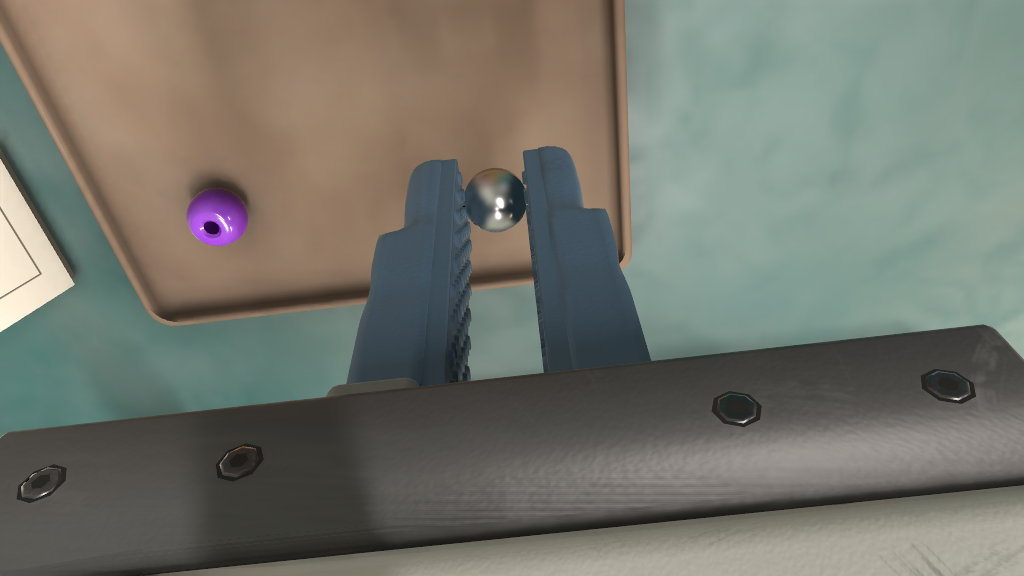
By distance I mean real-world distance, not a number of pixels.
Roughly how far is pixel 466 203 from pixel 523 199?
0.012 metres

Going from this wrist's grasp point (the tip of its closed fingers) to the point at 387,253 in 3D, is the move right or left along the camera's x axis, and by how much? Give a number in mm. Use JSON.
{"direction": "left", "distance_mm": 18}

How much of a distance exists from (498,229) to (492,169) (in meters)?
0.013

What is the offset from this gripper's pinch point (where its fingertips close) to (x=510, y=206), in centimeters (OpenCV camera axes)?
(0.3, 0.4, -0.9)

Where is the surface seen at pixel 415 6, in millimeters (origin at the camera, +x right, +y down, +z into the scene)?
(-25, -74, 188)

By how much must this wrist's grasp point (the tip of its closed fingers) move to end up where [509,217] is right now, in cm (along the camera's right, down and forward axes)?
(0.3, 0.6, -0.8)

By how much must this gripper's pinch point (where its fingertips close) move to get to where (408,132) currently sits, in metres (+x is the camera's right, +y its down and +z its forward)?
(-0.026, -0.024, 0.046)

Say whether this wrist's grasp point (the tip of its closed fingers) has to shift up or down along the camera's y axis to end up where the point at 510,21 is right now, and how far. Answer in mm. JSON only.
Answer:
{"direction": "up", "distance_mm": 49}

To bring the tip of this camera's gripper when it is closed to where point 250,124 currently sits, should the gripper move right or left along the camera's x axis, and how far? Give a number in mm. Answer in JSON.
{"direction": "left", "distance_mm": 71}

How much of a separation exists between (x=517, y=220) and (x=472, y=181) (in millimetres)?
13

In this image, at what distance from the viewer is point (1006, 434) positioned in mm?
65

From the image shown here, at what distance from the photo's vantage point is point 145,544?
66mm

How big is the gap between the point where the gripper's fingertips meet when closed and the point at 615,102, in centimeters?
5.9

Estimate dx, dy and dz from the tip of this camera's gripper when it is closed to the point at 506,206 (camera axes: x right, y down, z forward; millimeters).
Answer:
(3, 4, -9)

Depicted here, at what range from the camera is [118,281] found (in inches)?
9.49

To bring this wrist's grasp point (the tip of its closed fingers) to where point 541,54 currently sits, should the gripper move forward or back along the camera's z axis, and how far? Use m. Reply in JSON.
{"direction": "forward", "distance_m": 0.034}

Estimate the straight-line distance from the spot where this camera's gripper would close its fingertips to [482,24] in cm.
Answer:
5.6

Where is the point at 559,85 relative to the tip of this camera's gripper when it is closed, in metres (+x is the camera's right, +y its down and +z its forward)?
(0.017, -0.035, 0.039)

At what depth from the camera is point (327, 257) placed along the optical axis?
0.233 metres

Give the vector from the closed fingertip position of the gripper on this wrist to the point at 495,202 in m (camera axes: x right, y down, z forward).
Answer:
(0.000, 0.003, -0.010)
